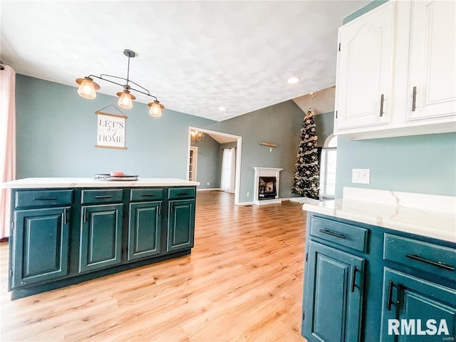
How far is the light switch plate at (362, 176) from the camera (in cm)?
156.5
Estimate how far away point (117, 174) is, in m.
2.176
